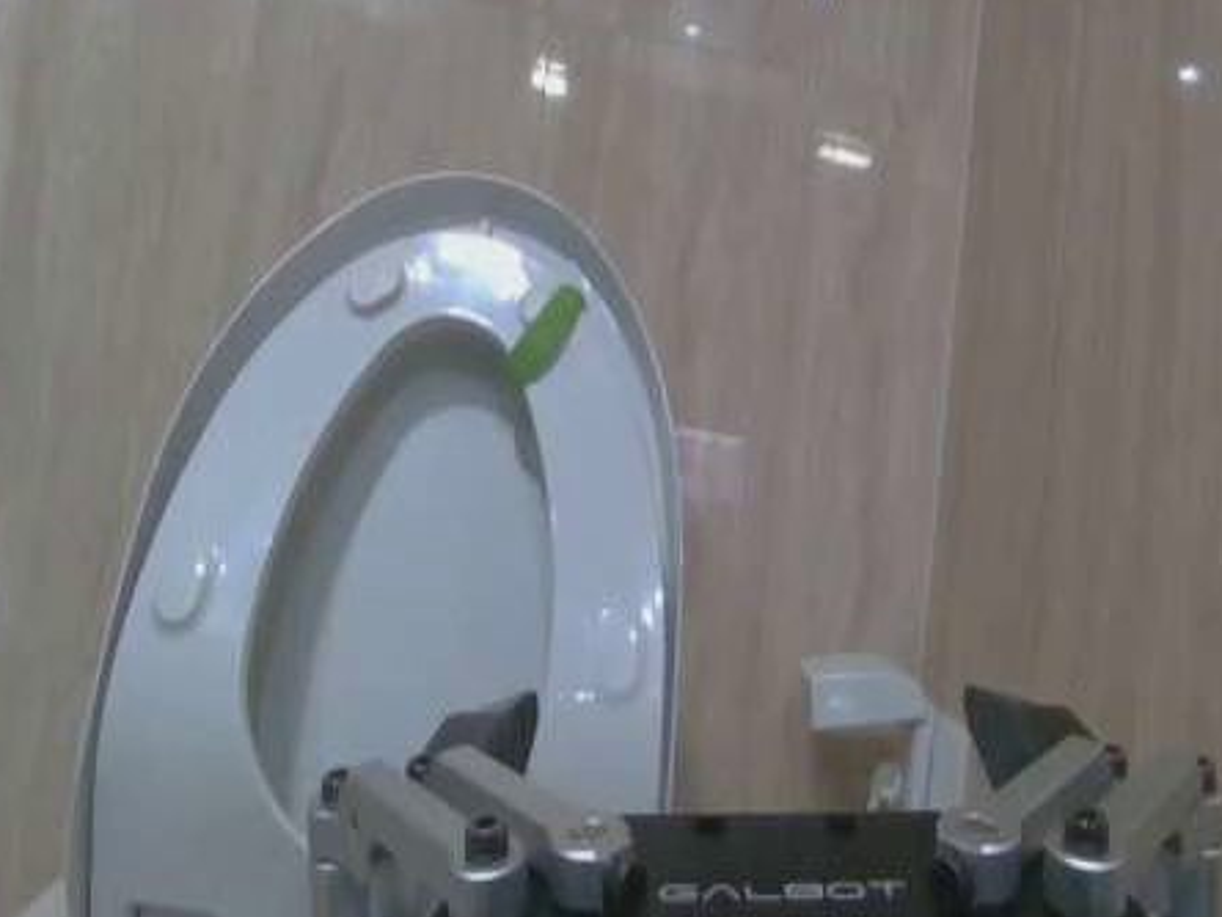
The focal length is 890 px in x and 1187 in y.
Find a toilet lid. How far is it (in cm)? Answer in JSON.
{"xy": [416, 458], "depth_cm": 69.5}
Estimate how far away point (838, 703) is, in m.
0.813
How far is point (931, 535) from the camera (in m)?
0.932
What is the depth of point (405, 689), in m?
0.663
